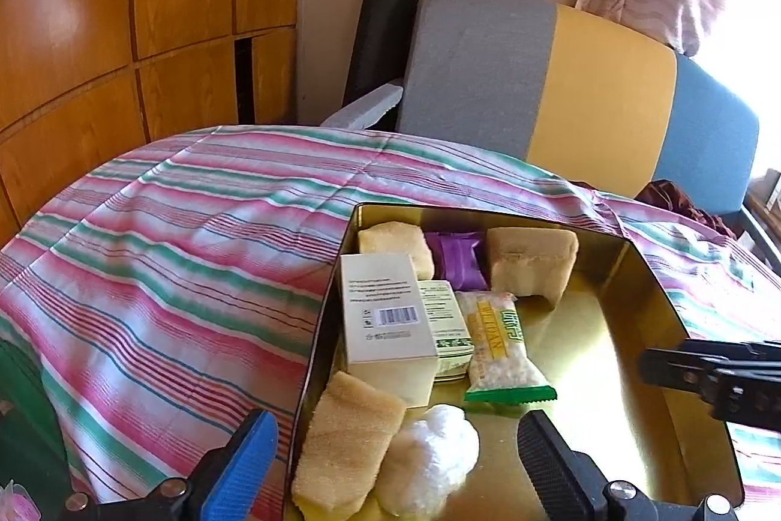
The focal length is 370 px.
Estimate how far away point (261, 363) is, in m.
0.25
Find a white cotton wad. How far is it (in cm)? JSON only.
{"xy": [429, 456], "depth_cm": 16.6}
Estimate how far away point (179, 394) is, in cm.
21.9
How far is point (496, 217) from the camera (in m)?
0.32
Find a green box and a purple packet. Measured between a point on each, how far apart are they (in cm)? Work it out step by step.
Green box: at (447, 330), depth: about 23.7 cm
Purple packet: at (459, 261), depth: about 29.3 cm
Difference across the image: about 5.6 cm
Depth difference = 29.3 - 23.7 = 5.6 cm
Distance = sqrt(difference across the image^2 + depth difference^2) = sqrt(5.6^2 + 5.6^2) = 7.9 cm
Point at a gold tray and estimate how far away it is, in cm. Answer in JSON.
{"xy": [633, 324], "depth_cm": 29.6}
